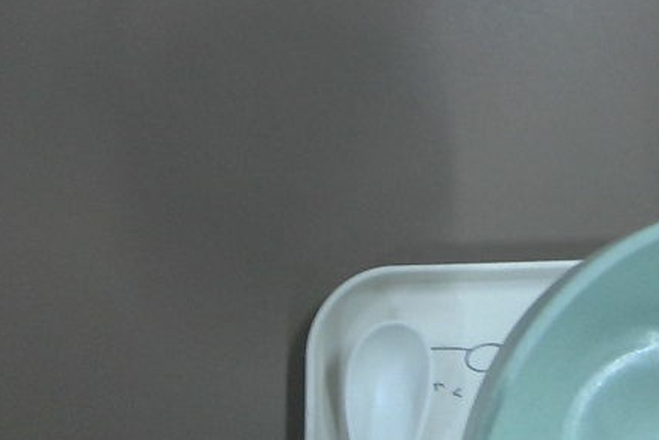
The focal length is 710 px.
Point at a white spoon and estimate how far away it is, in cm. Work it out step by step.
Pixel: (391, 364)
Endpoints: (344, 407), (428, 407)
Span in pixels = 428 − 344 = 84 px
Physical span ≈ 3.4 cm
Distance = focal length × physical span ÷ span in pixels = 710 × 3.4 ÷ 84 = 28.7 cm
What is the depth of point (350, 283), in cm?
29.0
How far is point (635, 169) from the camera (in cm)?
34.5
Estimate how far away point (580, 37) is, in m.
0.348
